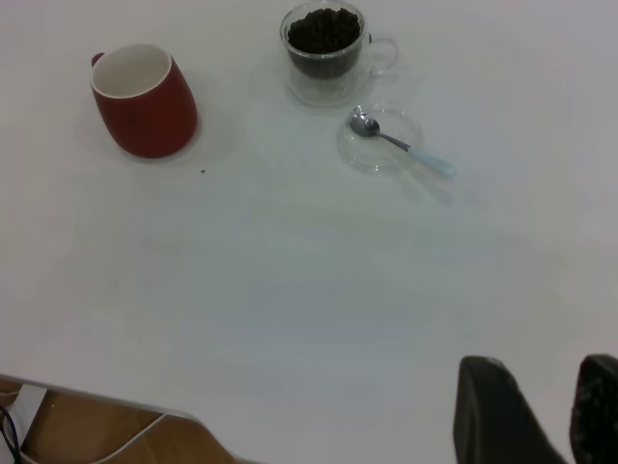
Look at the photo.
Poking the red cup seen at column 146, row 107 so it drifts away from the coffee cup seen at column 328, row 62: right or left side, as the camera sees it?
right
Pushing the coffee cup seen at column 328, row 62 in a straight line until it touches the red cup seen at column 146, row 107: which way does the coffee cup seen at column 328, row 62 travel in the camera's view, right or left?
left
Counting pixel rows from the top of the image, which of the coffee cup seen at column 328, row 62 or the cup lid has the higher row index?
the cup lid
